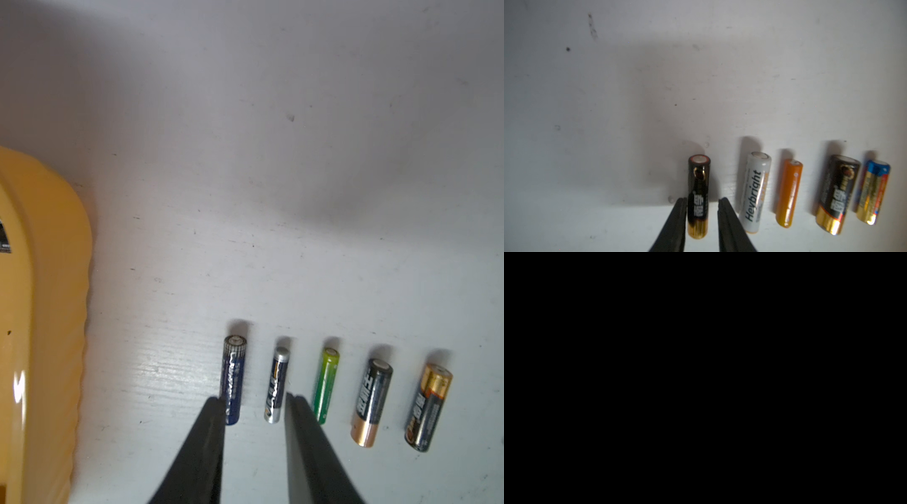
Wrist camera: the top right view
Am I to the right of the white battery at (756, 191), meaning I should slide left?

no

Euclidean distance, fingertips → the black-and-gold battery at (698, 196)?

approx 15 mm

